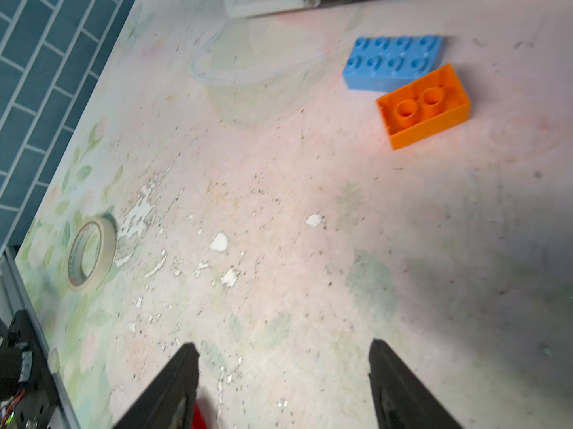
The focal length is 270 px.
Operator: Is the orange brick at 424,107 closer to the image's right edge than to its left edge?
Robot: Yes.
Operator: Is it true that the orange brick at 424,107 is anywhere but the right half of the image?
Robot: No.
